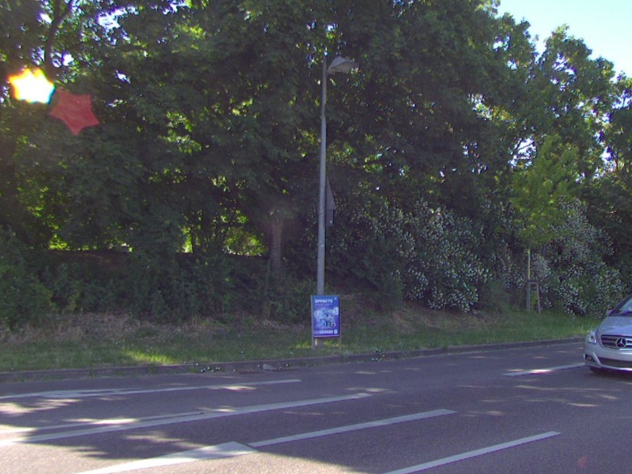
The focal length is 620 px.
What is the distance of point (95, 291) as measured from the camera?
46.8 ft

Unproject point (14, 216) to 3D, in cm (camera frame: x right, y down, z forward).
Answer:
(-758, -49, 1585)

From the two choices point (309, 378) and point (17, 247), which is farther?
point (17, 247)

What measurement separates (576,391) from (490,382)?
140cm

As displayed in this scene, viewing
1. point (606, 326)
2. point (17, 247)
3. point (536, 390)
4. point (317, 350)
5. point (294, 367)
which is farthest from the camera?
point (17, 247)

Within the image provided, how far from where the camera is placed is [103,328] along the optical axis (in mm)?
13204

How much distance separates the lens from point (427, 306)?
66.4 feet

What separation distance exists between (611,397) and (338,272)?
12.4 meters

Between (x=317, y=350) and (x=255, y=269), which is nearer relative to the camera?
(x=317, y=350)

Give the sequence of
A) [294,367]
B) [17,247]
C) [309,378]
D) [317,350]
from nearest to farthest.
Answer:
[309,378] < [294,367] < [317,350] < [17,247]

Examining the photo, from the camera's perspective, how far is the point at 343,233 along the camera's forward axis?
19558mm

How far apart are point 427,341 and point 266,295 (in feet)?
13.9

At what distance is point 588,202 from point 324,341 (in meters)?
16.4

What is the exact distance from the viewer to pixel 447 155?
1545 centimetres

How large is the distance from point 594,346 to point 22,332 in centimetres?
1084

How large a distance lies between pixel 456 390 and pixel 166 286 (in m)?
8.38

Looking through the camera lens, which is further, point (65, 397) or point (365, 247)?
point (365, 247)

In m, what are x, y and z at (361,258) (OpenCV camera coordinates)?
(1.46, 0.67, 19.58)

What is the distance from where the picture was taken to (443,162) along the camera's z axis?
15.7m

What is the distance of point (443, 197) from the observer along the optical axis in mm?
25920

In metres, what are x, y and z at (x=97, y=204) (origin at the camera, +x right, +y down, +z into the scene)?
(-4.48, -0.62, 12.90)

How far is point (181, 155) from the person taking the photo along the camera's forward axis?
13.3 m

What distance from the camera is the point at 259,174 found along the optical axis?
48.0 ft
